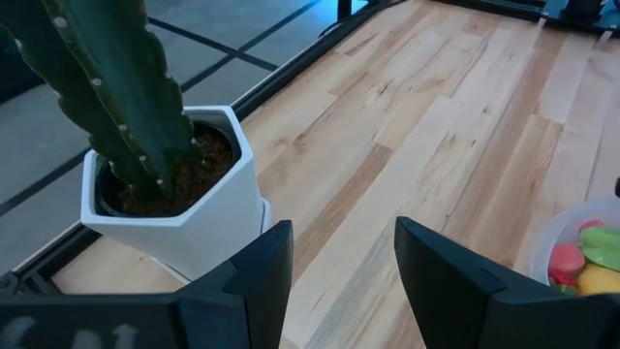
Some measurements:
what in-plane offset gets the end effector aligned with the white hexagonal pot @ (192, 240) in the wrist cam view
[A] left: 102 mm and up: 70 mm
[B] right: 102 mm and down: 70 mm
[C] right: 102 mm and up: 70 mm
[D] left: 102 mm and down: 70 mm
D
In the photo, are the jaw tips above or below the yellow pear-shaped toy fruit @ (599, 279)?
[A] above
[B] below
A
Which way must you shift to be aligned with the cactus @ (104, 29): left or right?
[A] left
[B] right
A
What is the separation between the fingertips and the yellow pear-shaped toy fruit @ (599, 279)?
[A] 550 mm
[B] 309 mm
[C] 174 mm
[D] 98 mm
B
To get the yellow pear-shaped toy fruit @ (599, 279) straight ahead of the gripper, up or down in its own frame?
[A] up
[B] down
B
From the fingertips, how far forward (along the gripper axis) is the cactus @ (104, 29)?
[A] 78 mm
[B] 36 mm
A
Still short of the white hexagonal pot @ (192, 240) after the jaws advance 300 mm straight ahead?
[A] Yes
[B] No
B
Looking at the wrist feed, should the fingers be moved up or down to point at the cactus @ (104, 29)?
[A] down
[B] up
B
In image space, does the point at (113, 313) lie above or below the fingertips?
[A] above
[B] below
B
